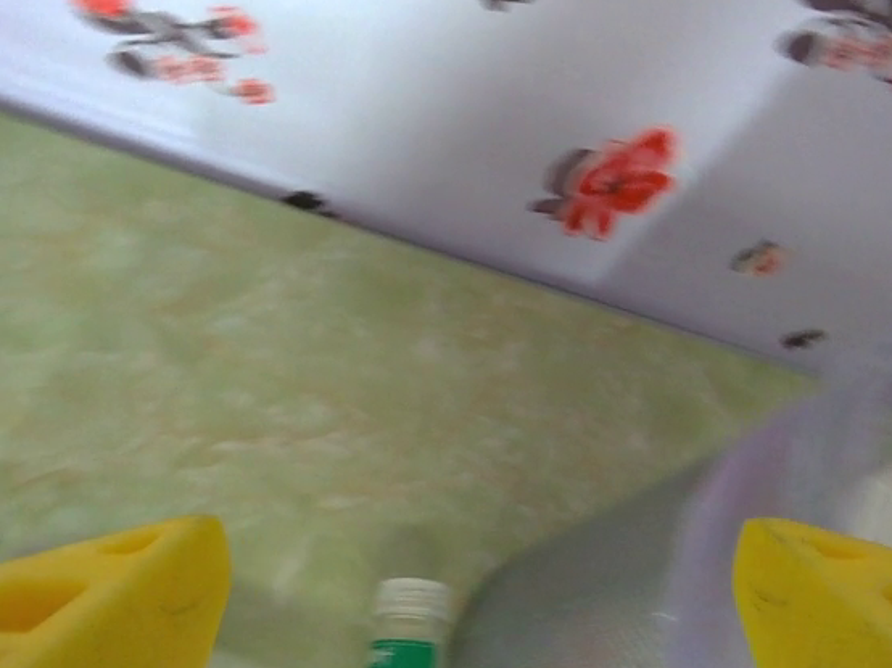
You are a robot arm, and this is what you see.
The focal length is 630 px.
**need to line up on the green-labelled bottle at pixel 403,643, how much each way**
1.6 in left, 9.2 in down

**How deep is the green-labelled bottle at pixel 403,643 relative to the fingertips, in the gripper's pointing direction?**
about 5.1 in

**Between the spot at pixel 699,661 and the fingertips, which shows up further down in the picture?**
the spot at pixel 699,661

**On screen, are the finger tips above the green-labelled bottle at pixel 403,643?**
yes

